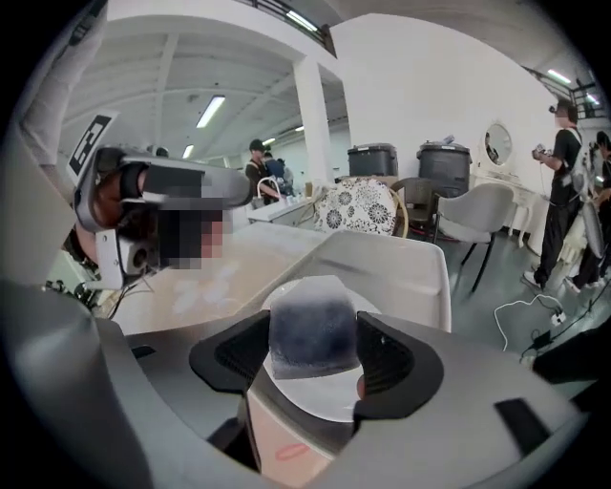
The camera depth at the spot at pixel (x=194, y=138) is 2.70 m.
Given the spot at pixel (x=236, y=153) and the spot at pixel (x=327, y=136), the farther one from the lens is the spot at pixel (x=236, y=153).
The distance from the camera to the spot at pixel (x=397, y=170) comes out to 1.51 m.
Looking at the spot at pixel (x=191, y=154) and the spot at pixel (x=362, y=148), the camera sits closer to the spot at pixel (x=362, y=148).
